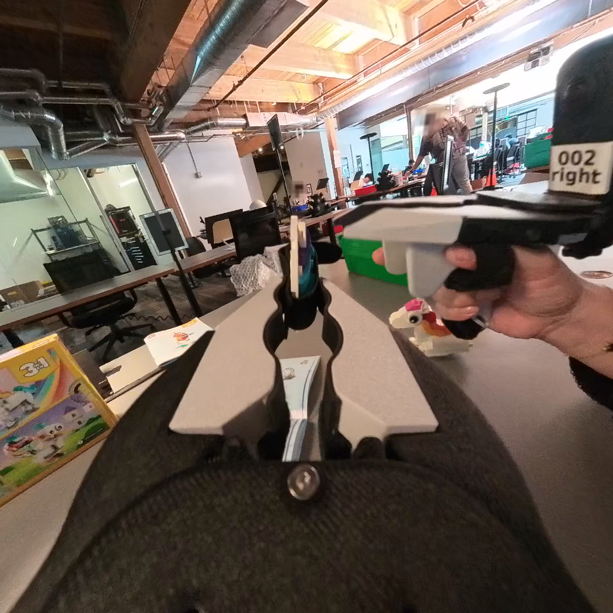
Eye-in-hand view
- Camera distance of the yellow lego box at pixel (43, 414) in feet? Leave out the unit.
= 1.0
- What's the camera depth reading for the spot at pixel (88, 47) in feet? Leave out the unit.
= 10.9
- how far is the yellow lego box at pixel (43, 414) from the spot at pixel (606, 14) in real life
Use feet. Leave out the unit.
= 24.2
- Give me the range from the camera to the spot at pixel (276, 147). Use feet. Leave out the unit.
= 10.3
- Between the spot at pixel (606, 14) and the spot at pixel (495, 342), which is nearer the lens?
= spot at pixel (495, 342)
- Could you estimate how far the spot at pixel (593, 356) is from the camera in feet? Leave out the unit.
= 0.6
- is the spot at pixel (516, 71) closer than 9 ft to the camera
= No
